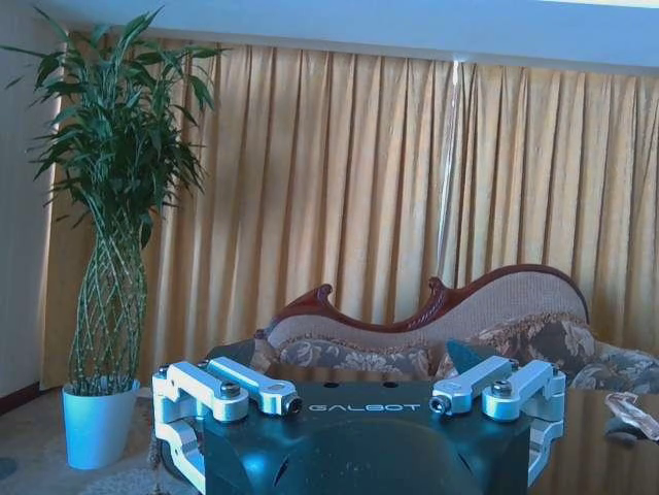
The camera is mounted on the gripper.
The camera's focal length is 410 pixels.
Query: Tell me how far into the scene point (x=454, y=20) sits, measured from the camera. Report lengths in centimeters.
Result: 204 centimeters
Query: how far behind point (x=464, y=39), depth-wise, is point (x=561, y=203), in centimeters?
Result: 41 centimeters
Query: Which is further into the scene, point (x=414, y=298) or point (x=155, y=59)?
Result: point (x=414, y=298)
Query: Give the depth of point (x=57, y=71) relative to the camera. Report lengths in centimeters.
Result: 225 centimeters
